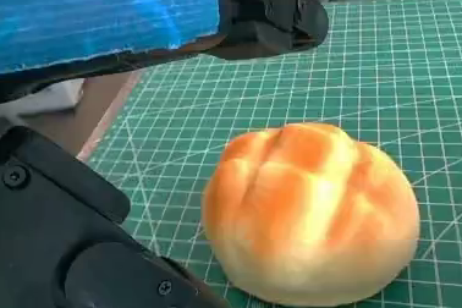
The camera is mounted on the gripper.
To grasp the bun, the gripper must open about 7.6 cm.
